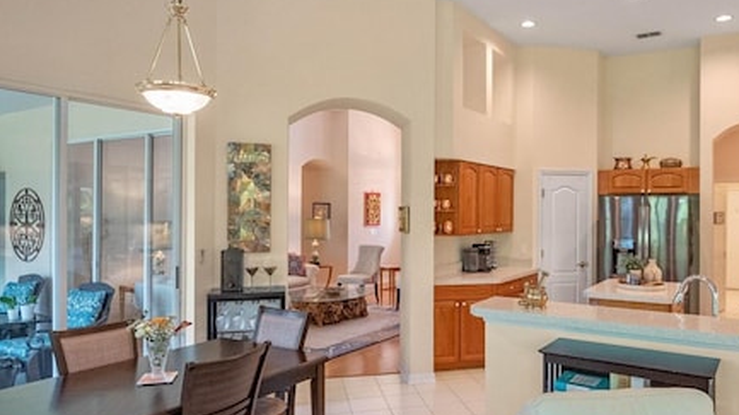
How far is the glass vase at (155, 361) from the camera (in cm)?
274.8
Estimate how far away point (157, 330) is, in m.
2.71
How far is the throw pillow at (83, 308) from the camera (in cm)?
409.0
